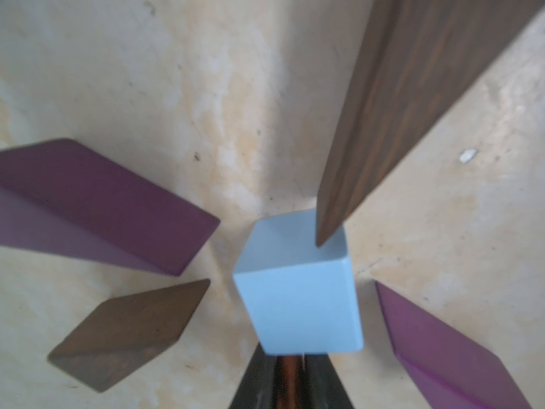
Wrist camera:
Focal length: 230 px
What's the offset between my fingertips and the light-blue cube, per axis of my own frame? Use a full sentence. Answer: In gripper coordinates, the offset from the fingertips to the light-blue cube is 0.1 inches to the right, 2.0 inches up and 0.8 inches back.
